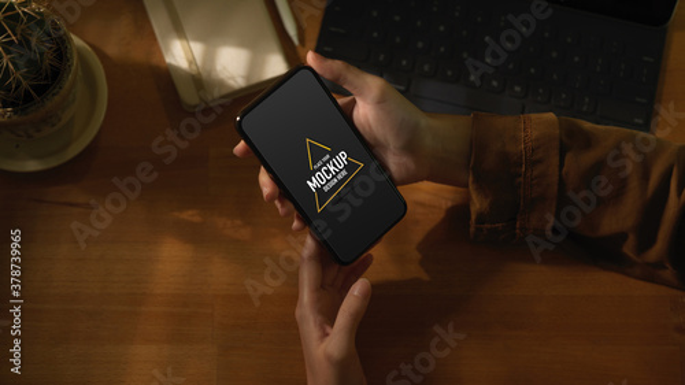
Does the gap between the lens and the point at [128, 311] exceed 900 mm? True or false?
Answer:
False
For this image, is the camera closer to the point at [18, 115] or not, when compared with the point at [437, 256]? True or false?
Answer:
True
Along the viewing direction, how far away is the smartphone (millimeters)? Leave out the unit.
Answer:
640
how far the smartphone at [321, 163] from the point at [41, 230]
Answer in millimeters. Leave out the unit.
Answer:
240
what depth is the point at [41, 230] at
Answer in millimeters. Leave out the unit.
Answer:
666
